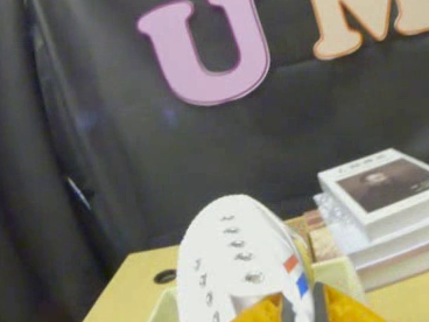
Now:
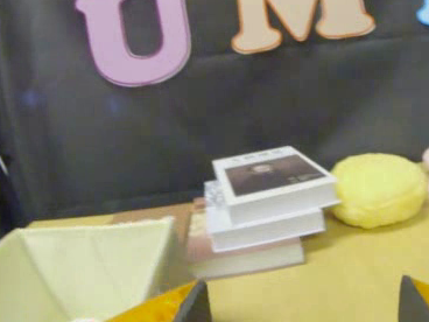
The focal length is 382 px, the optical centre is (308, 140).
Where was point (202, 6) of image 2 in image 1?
[274, 14]
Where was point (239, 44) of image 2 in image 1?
[321, 50]
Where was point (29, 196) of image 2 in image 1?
[118, 228]
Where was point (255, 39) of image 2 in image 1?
[336, 43]
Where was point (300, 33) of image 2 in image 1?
[379, 32]
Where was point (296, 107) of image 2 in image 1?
[383, 108]
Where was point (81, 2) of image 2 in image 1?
[143, 24]
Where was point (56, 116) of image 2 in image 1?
[138, 141]
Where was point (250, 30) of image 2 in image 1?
[329, 35]
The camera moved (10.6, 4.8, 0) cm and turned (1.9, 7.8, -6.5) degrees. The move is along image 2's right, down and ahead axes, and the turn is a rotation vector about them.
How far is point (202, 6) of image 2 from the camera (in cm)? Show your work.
In image 1: (274, 14)
Lens distortion: too large to triangulate
Depth by eye ≈ 90.0 cm
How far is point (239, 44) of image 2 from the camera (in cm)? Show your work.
In image 1: (321, 50)
Lens distortion: too large to triangulate
Depth by eye ≈ 94.5 cm
